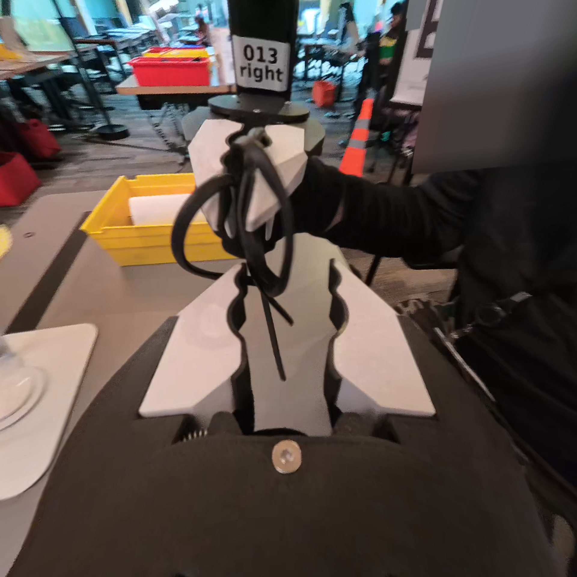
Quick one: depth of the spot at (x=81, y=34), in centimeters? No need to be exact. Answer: About 435 centimeters.
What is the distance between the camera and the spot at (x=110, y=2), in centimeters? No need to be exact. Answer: About 466 centimeters.
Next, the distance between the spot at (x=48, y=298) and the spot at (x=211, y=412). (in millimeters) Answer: I'd say 568 millimeters.
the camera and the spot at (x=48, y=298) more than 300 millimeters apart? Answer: Yes.
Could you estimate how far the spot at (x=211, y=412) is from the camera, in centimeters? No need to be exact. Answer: About 7 centimeters.
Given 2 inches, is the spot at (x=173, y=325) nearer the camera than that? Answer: No.
